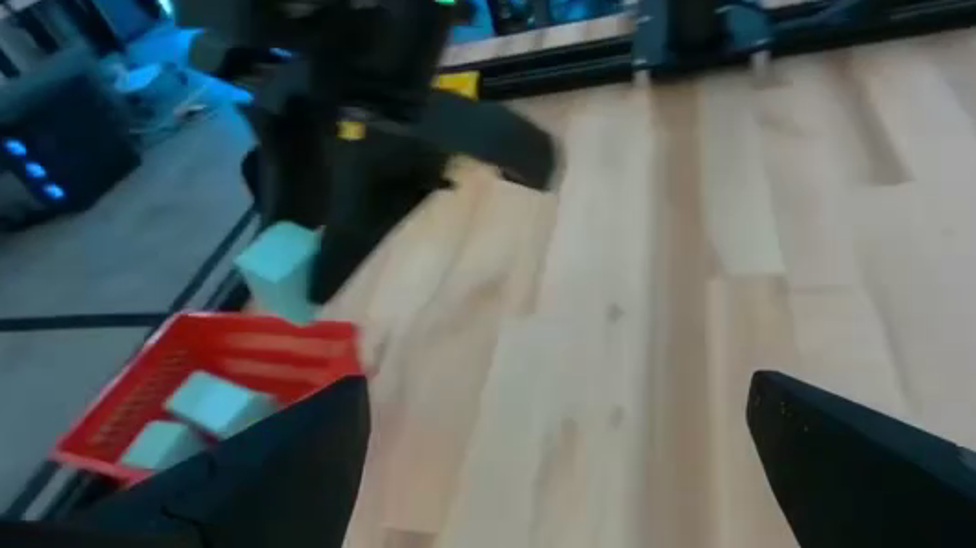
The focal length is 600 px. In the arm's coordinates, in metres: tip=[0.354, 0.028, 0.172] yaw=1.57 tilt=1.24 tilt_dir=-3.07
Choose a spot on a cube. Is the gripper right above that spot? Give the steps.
Cube: pixel (281, 264)
Where the gripper would land: below the image
Gap right in the image: about -0.120 m
Gap up in the image: about 0.137 m
Image right, in the arm's axes = (cos(yaw), sin(yaw)) = (cos(1.57), sin(1.57)) = (0.001, 1.000)
Image up, in the arm's axes = (-sin(yaw), cos(yaw)) = (-1.000, 0.001)
Move = gap right * image right + gap up * image up = -0.120 * (0.001, 1.000) + 0.137 * (-1.000, 0.001) = (-0.137, -0.120) m
Goal = tip + move = (0.354, 0.028) + (-0.137, -0.120) = (0.217, -0.092) m
Distance to move = sqrt((-0.137)^2 + (-0.120)^2) = 0.182 m
Lined up (within 0.02 m)? 0.182 >= 0.02, so no
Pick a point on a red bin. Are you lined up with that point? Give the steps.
Red bin: pixel (249, 351)
Where the gripper would land: below the image
Gap right in the image: about -0.217 m
Gap up in the image: about 0.208 m
Image right, in the arm's axes = (cos(yaw), sin(yaw)) = (cos(1.57), sin(1.57)) = (0.001, 1.000)
Image up, in the arm's axes = (-sin(yaw), cos(yaw)) = (-1.000, 0.001)
Move = gap right * image right + gap up * image up = -0.217 * (0.001, 1.000) + 0.208 * (-1.000, 0.001) = (-0.208, -0.217) m
Goal = tip + move = (0.354, 0.028) + (-0.208, -0.217) = (0.146, -0.189) m
Distance to move = sqrt((-0.208)^2 + (-0.217)^2) = 0.301 m
Lined up (within 0.02 m)? 0.301 >= 0.02, so no
